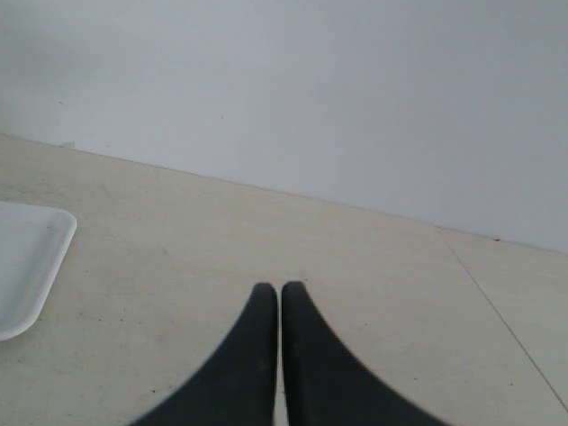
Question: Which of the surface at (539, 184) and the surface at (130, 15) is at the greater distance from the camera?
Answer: The surface at (539, 184)

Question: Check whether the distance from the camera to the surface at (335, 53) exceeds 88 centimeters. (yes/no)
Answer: No

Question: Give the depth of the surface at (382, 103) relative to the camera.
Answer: 63.4 centimeters

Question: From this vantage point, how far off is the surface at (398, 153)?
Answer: 67.8 centimeters

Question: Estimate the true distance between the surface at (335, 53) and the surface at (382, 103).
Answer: 10.0 centimeters

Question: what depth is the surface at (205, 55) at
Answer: 59.3 centimeters

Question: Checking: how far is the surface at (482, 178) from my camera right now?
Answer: 70.6 centimeters

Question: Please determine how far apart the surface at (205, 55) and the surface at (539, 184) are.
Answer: 55.2 centimeters

